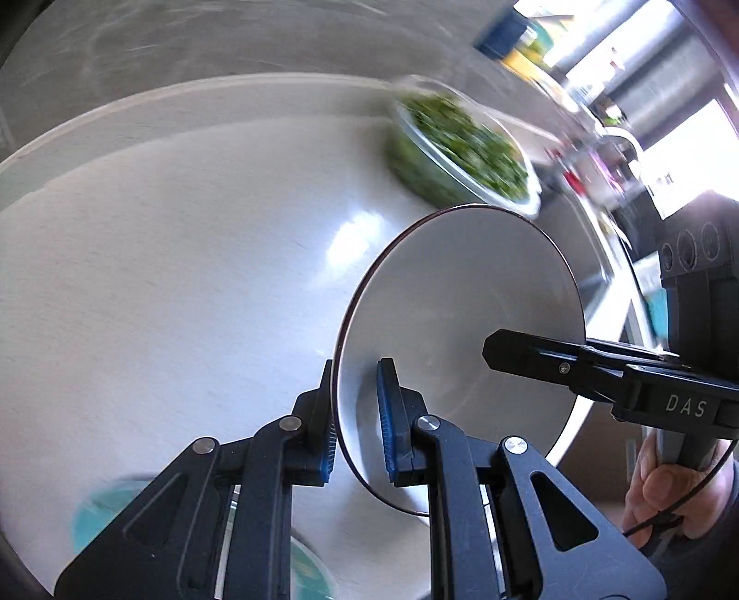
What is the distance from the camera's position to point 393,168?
33.0 centimetres

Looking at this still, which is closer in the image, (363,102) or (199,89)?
(199,89)

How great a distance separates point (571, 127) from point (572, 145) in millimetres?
66

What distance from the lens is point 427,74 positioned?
306 millimetres

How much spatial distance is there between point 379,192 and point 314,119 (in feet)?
0.467

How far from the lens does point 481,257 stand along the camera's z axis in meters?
0.122

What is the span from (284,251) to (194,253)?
0.081 meters

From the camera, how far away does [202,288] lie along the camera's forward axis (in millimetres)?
196

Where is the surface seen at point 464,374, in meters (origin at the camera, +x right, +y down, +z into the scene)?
(0.049, 0.036, 0.133)

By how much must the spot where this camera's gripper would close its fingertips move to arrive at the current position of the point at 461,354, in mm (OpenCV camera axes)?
(47, -9, 3)

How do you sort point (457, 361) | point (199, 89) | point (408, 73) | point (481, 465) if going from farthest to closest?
1. point (408, 73)
2. point (199, 89)
3. point (457, 361)
4. point (481, 465)

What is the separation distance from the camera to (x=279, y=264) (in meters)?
0.230

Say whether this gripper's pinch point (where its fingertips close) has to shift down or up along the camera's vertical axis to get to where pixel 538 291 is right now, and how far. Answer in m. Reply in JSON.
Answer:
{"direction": "up", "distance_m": 0.041}

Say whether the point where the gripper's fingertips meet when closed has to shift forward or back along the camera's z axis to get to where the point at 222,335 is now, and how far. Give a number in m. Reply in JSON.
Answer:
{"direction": "forward", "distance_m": 0.060}

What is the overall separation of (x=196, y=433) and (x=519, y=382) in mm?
213

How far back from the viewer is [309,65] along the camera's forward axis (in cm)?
23.2

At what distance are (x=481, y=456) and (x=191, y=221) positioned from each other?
264mm

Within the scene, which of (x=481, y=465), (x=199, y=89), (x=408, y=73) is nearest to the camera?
(x=481, y=465)

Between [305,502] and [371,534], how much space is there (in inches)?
2.59

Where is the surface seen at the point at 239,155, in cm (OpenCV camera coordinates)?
(-13.7, -15.8, 25.1)

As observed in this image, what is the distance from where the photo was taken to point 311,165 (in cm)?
28.3

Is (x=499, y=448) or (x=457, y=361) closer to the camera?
(x=499, y=448)

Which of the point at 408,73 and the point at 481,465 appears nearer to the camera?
the point at 481,465

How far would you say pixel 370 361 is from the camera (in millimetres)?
112

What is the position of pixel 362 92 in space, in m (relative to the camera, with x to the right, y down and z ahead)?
(-0.007, -0.285, 0.305)

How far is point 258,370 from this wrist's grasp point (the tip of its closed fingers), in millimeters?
103

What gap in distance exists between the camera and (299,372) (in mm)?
206
